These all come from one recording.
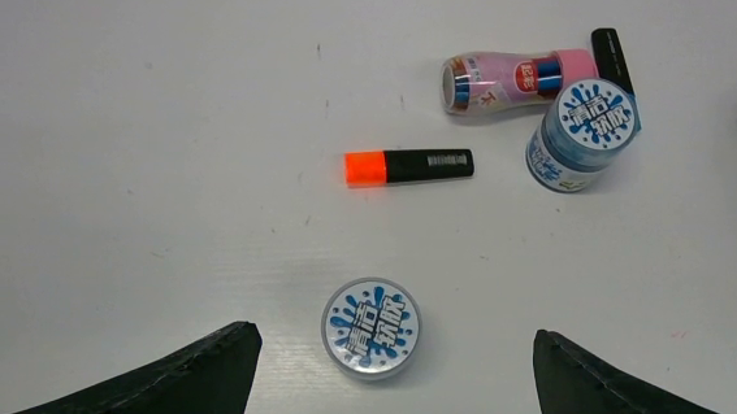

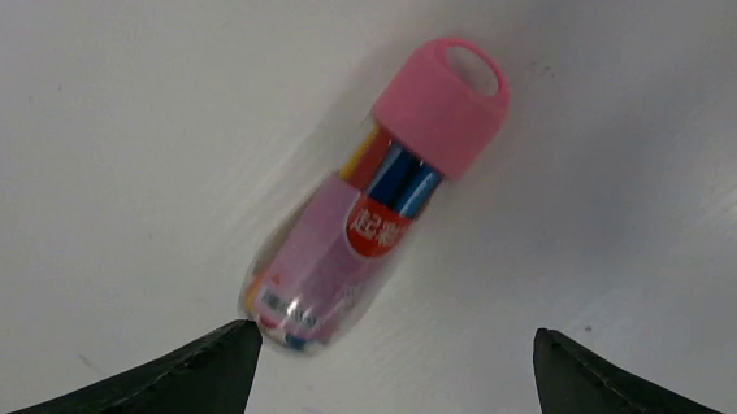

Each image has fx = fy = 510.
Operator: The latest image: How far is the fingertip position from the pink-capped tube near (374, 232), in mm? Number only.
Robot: 49
